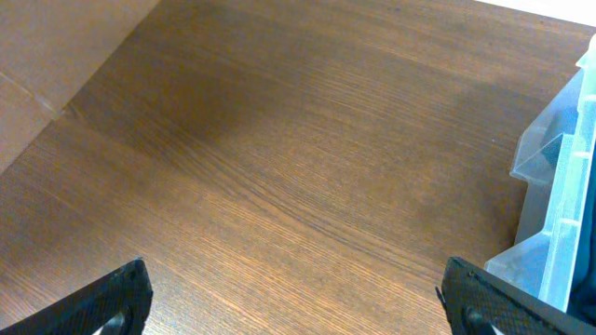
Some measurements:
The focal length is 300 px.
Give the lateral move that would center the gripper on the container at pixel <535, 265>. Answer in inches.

Looks like 6.3 in to the right.

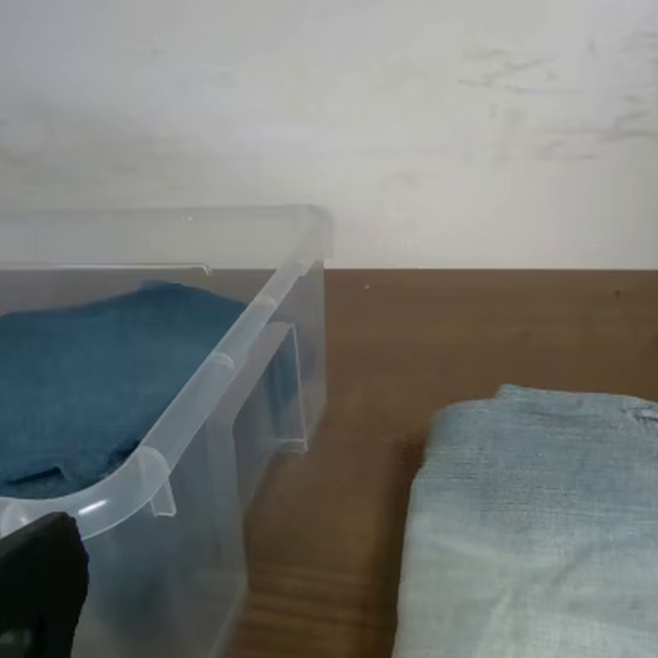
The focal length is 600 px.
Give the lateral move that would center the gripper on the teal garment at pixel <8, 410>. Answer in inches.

Looks like 8.1 in to the left.

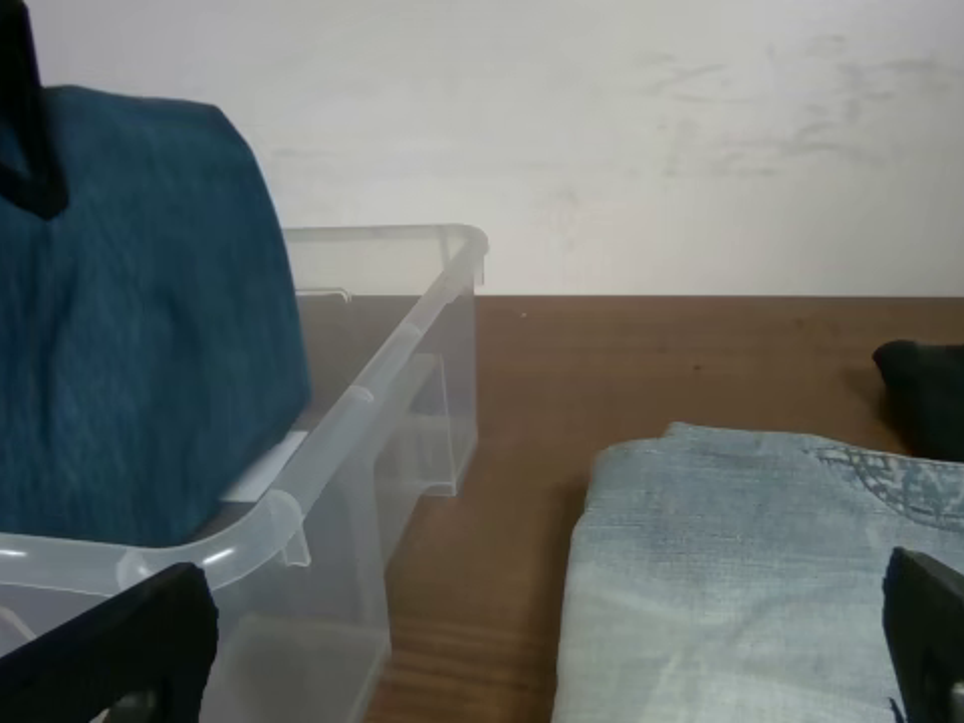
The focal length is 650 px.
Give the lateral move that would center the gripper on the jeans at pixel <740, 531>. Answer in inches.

Looks like 3.5 in to the right.

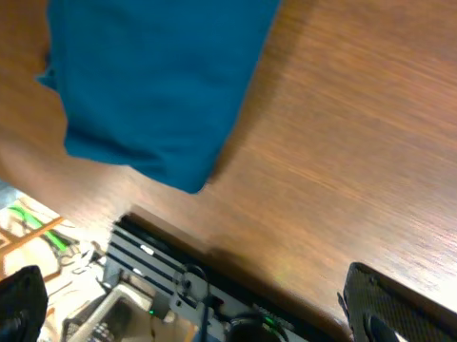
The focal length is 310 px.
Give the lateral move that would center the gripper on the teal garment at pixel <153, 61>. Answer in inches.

Looks like 1.4 in to the left.

